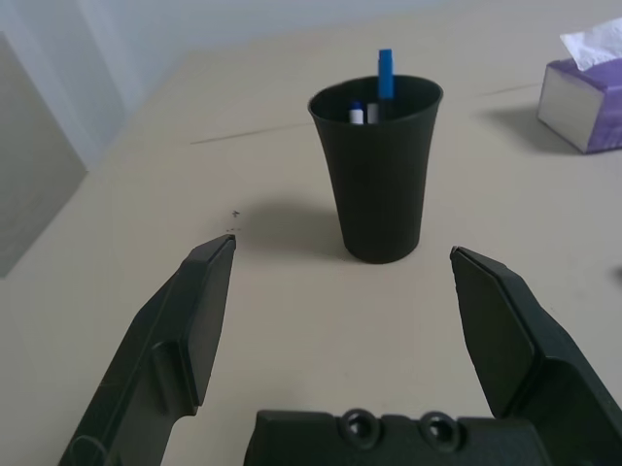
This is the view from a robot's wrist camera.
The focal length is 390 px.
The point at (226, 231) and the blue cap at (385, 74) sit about 20.6 cm from each other.
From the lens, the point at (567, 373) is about 7.5 cm away.
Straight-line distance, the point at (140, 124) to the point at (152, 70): 45.0 cm.
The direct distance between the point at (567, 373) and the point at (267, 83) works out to 72.2 cm.
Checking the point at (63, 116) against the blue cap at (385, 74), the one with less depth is the blue cap at (385, 74).
